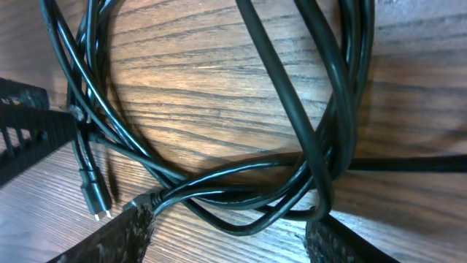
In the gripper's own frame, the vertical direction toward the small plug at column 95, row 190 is down.
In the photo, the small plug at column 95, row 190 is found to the left of the gripper.
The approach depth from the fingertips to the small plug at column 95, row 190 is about 2.1 inches.
